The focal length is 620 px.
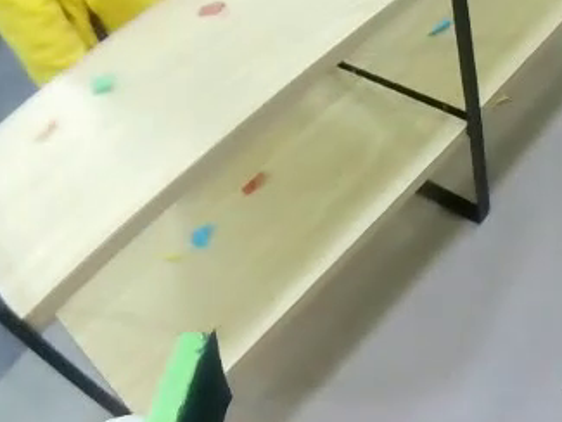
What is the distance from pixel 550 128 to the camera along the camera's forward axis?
0.757 meters

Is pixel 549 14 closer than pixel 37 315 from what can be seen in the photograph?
No

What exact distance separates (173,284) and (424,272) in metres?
0.283

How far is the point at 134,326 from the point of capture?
1.850ft

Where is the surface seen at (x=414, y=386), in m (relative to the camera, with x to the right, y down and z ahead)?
(0.130, 0.179, 0.603)

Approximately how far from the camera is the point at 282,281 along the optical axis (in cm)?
55.0

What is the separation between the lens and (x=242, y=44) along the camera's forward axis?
448mm

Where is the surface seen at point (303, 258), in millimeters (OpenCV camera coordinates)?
(19, 42, 555)

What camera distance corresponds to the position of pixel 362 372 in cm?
63.5

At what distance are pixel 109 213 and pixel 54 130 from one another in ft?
0.398

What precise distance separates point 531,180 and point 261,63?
0.436m

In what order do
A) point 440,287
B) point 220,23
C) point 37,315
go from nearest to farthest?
1. point 37,315
2. point 220,23
3. point 440,287

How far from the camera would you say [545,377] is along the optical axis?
21.94 inches

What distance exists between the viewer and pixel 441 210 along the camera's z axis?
2.411 ft

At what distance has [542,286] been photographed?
622mm

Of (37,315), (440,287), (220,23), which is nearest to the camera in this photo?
(37,315)

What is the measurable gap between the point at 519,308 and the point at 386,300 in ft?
0.488

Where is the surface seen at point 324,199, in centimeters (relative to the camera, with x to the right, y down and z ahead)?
(4.0, -1.1, 59.0)

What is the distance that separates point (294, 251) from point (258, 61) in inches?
7.78

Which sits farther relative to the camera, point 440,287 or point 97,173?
point 440,287

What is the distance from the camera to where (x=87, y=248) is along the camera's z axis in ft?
1.173

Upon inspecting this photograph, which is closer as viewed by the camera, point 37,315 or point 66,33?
point 37,315

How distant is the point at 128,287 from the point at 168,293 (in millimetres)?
45
